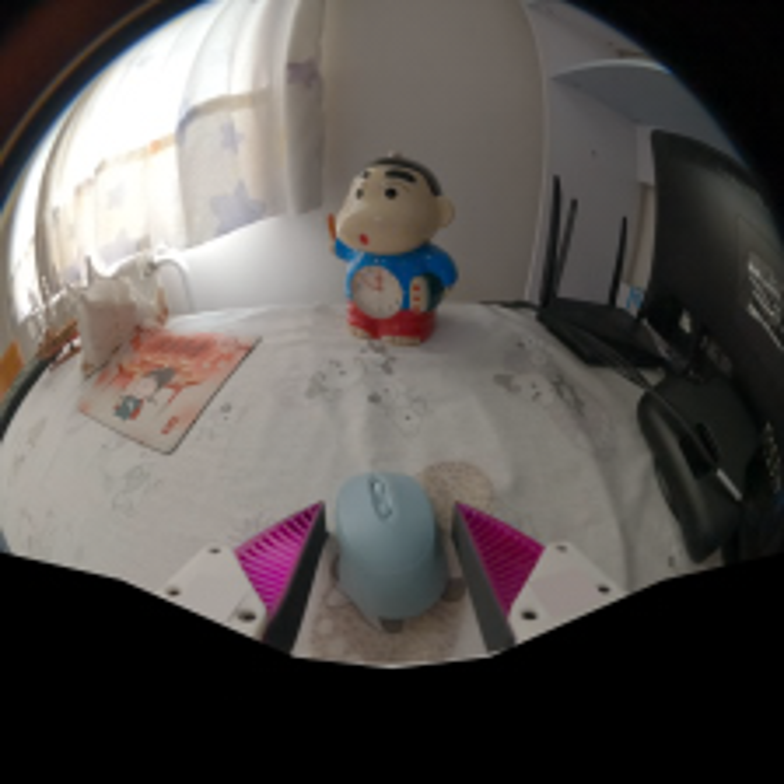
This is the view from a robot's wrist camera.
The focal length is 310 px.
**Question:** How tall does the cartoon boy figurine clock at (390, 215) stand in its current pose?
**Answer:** 199 millimetres

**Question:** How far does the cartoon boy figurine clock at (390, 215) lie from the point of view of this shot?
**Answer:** 255 millimetres

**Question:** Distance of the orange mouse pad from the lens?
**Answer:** 290 millimetres

